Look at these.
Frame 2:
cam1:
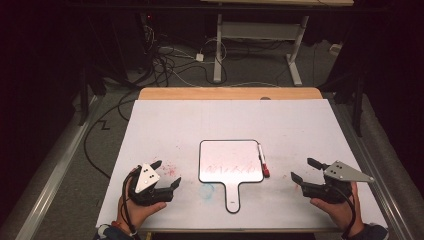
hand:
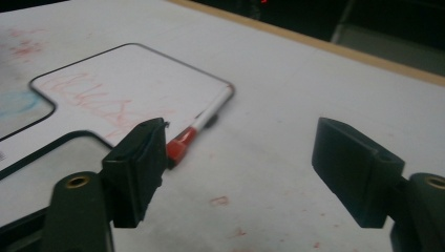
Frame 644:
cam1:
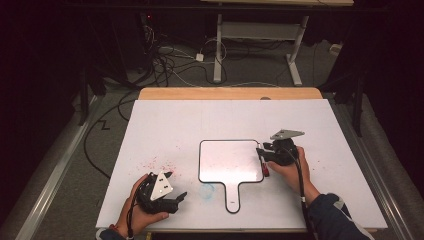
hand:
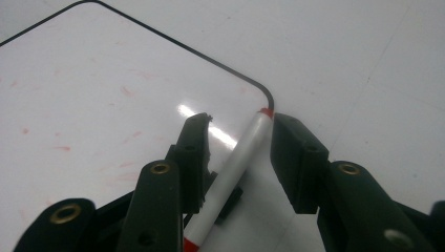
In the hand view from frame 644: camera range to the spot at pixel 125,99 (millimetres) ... 148
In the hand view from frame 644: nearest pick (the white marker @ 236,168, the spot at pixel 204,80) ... white marker @ 236,168
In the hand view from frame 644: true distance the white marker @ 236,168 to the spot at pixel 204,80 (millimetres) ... 69
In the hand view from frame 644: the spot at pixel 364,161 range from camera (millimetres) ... 128
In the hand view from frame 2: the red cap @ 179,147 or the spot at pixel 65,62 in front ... red cap @ 179,147
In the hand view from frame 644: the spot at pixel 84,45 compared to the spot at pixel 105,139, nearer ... spot at pixel 105,139
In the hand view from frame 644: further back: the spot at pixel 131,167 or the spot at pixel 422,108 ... spot at pixel 422,108
